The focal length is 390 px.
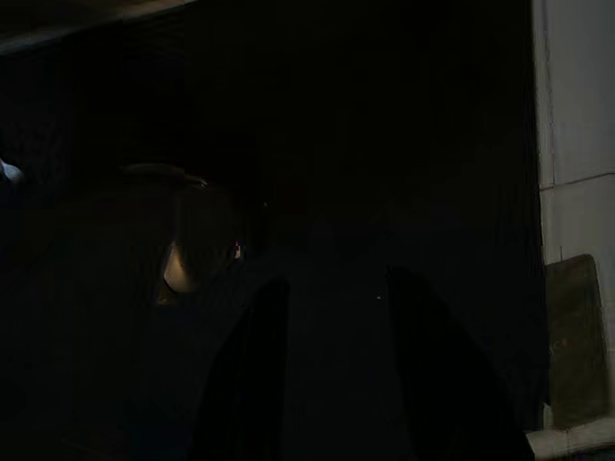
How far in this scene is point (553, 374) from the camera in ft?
2.04

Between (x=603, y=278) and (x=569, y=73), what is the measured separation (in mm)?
312

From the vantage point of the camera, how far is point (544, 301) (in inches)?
23.16

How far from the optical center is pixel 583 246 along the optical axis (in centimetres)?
58.0

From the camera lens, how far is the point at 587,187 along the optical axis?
0.56 metres

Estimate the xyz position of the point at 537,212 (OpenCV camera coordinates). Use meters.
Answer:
(0.331, -0.017, 0.555)

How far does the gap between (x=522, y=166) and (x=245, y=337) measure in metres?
0.56

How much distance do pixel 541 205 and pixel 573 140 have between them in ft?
0.32

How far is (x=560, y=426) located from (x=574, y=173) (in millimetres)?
418

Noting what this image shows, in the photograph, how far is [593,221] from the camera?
573 mm

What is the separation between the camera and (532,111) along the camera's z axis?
525mm

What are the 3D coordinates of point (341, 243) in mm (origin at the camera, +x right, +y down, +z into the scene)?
(44, 24, 495)

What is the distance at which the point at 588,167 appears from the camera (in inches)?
21.75

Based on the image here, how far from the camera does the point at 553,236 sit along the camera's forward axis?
0.57m

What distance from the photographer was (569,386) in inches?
24.77

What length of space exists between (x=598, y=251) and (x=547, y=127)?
0.21m

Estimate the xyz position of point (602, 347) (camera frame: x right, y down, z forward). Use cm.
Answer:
(47.5, 19.7, 62.3)

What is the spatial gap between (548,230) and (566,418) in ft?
1.07
